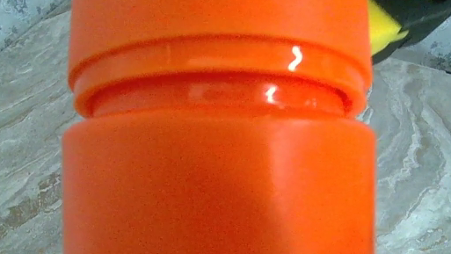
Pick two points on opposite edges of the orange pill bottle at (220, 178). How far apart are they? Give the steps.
Physical span: about 5.1 cm
Opposite edges: (63, 178), (374, 178)
Span in pixels = 374 - 63 = 311 px
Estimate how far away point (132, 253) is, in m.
0.048
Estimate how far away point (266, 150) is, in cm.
4.5
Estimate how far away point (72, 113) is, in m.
0.443
